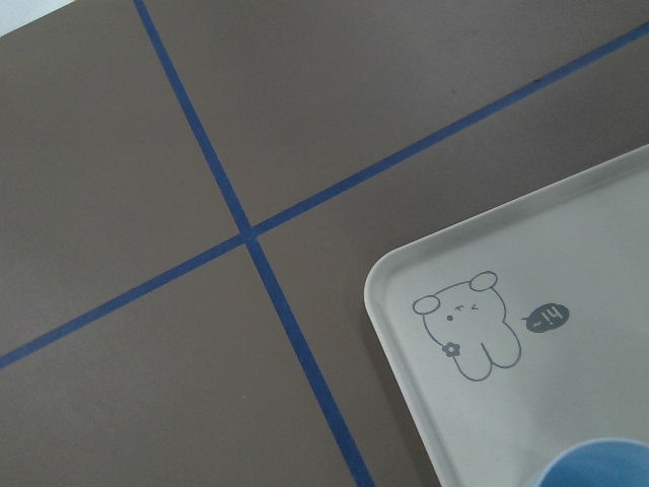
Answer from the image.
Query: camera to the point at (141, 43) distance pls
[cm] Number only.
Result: 47.4
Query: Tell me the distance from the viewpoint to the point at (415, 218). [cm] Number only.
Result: 34.3
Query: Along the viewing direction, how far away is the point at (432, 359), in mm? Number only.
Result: 297
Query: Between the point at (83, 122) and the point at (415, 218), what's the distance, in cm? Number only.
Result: 32.0
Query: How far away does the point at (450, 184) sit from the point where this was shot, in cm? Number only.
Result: 35.1
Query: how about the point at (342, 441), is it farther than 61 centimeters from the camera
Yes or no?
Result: no
